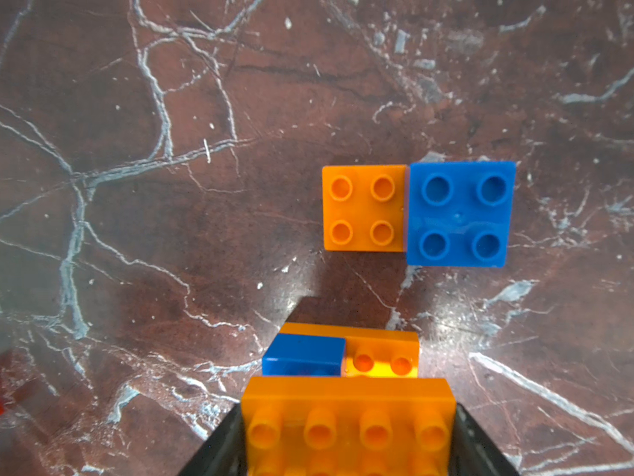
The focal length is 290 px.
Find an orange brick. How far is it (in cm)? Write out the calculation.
Location: (333, 432)
Edges: (246, 435), (450, 437)
Size in the image = sqrt((450 - 246)**2 + (437 - 435)**2) = 204 px
Real size ~ 5.9 cm
Depth = focal length * real size / size in the image = 290 * 5.9 / 204 = 8.4 cm
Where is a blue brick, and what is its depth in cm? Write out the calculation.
Location: (459, 195)
Edges: (407, 213), (510, 214)
Size in the image = sqrt((510 - 407)**2 + (214 - 213)**2) = 103 px
Real size ~ 3.2 cm
Depth = focal length * real size / size in the image = 290 * 3.2 / 103 = 9.0 cm
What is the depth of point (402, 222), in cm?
11.3
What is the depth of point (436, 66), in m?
0.110
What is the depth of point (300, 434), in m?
0.086
